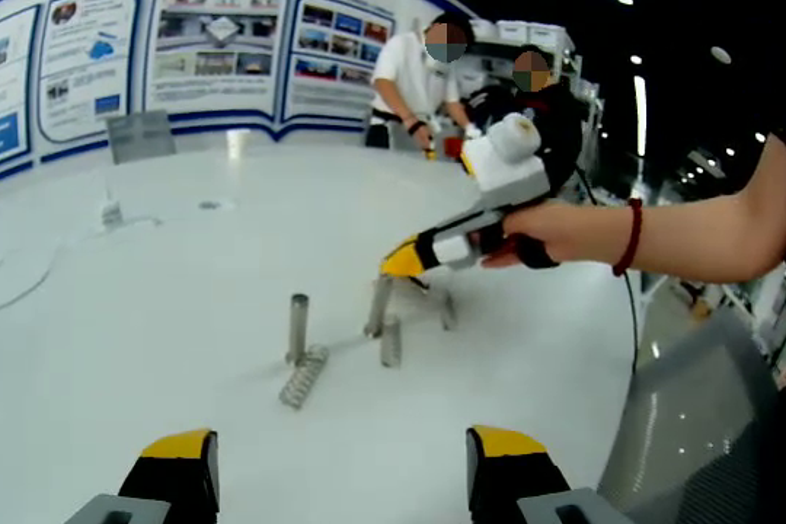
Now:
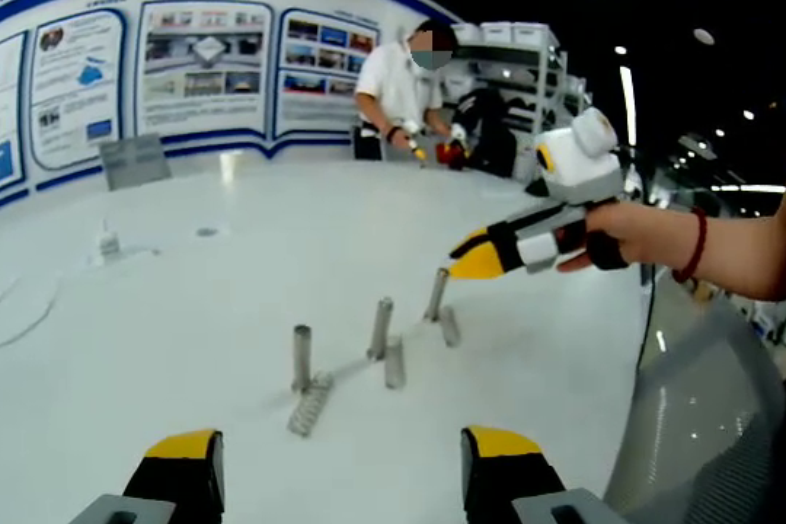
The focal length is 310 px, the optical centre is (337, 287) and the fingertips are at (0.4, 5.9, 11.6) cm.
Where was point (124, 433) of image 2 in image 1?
[115, 404]
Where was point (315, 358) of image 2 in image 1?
[311, 331]
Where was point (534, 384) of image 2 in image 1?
[529, 376]
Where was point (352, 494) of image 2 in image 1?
[344, 471]
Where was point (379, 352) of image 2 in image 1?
[376, 330]
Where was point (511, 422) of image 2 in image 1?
[506, 411]
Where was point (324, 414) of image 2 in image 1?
[317, 387]
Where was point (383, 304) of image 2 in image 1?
[382, 283]
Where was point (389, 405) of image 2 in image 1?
[384, 383]
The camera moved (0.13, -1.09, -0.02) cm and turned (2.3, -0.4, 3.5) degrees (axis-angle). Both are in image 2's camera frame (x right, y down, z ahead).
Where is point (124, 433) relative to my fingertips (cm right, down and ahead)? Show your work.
In image 1: (115, 404)
Lens distortion: too large to triangulate
Depth: about 16.7 cm
Right of the camera: about -15.4 cm
Down from the camera: about 10.6 cm
From the fingertips = (right, down, depth) - fingertips = (-15.4, 10.6, 16.7) - (0.4, 5.9, 11.6) = (-15.8, 4.7, 5.1) cm
Between the fingers? no
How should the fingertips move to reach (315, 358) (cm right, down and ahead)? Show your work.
In image 1: (311, 331)
Lens distortion: too large to triangulate
Depth: about 25.9 cm
Right of the camera: about -1.9 cm
Down from the camera: about 6.1 cm
From the fingertips = (right, down, depth) - fingertips = (-1.9, 6.1, 25.9) - (0.4, 5.9, 11.6) = (-2.3, 0.2, 14.3) cm
Between the fingers? no
